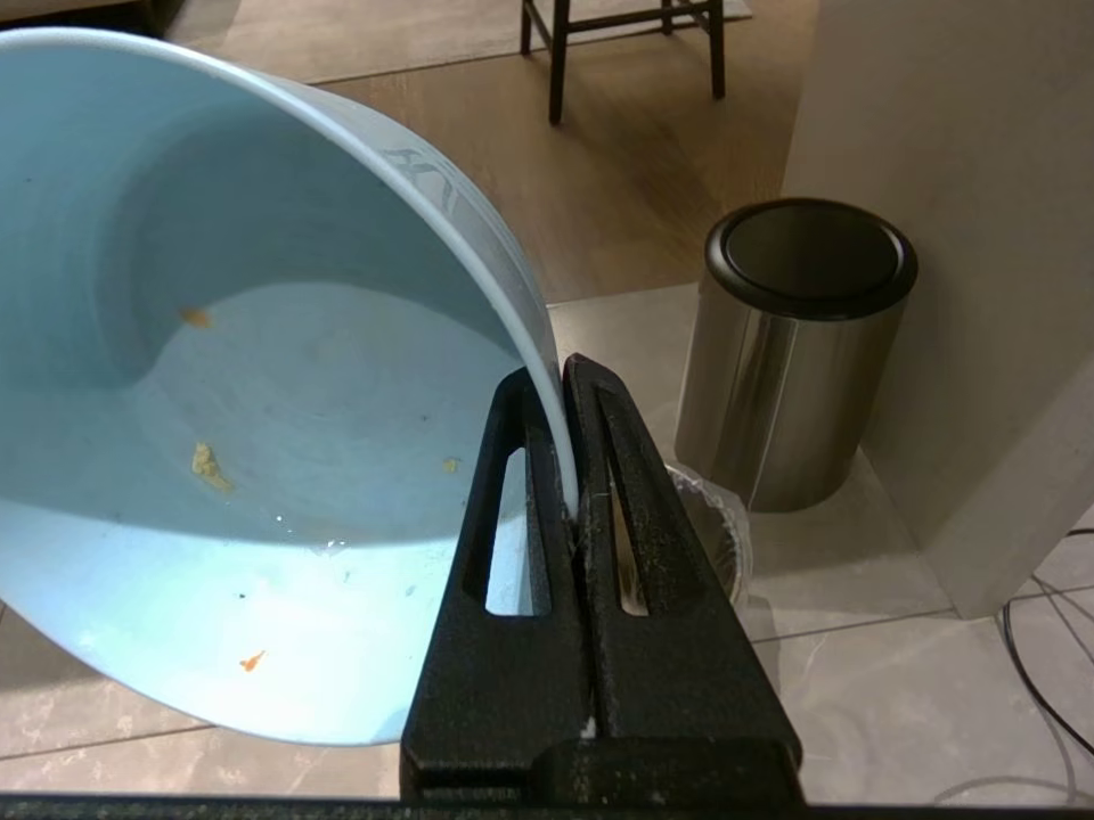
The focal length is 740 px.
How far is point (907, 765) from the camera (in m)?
0.694
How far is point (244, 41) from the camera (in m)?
2.169
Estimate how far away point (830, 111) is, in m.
0.884
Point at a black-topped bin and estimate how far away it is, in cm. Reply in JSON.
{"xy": [800, 341], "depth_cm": 69.9}
